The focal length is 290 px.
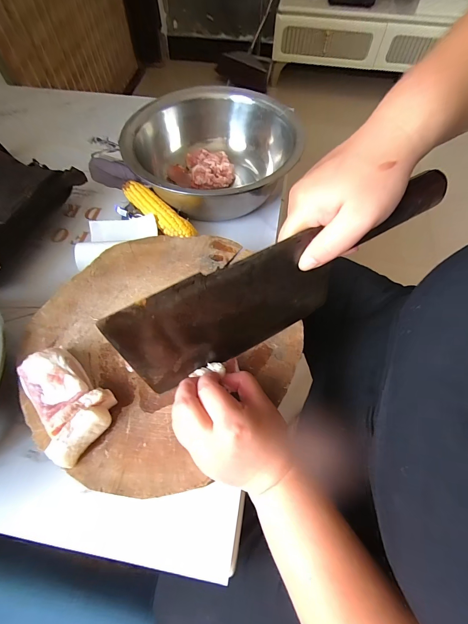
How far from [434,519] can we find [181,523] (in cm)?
30.3

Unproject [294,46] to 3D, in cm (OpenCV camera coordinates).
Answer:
(35.1, -156.7, 182.7)

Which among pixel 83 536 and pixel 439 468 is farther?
pixel 83 536

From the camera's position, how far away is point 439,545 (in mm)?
140

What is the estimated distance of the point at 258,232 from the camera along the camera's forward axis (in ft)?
1.77

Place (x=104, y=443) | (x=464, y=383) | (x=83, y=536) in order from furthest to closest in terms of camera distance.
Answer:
(x=83, y=536) → (x=104, y=443) → (x=464, y=383)

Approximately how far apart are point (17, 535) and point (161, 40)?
2.92m

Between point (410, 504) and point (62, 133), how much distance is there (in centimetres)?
92.3

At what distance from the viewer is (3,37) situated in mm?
1148

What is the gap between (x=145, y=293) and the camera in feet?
1.18

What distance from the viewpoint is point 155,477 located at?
257 mm

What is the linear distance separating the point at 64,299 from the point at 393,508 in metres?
0.38

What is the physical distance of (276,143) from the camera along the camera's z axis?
57.1cm

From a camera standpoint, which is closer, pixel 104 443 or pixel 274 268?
pixel 274 268

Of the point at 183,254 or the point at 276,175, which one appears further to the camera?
the point at 276,175

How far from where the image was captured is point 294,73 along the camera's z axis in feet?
6.40

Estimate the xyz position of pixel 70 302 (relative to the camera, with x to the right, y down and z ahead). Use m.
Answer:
(-0.201, -0.010, 0.355)

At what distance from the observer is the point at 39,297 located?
18.46 inches

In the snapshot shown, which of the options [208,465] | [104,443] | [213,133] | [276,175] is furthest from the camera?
[213,133]

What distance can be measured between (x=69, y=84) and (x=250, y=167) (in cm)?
150.8

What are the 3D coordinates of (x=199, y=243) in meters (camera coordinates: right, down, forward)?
(-0.048, -0.092, 0.401)

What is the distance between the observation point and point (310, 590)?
18.7 cm

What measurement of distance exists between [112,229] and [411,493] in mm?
533
